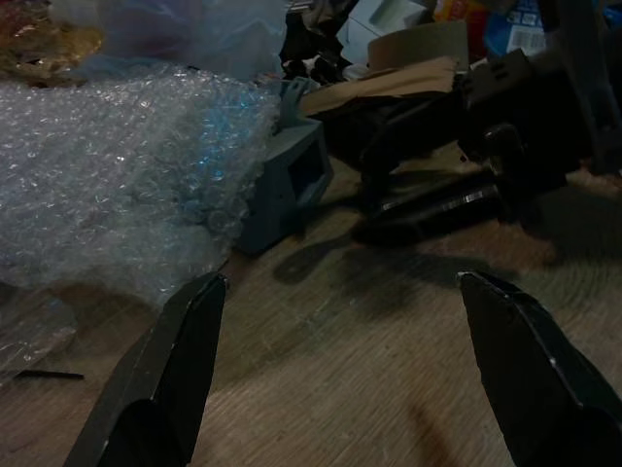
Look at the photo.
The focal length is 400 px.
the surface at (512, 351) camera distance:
82 millimeters.
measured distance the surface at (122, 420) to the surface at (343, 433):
98 millimeters.
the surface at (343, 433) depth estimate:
141 millimeters.
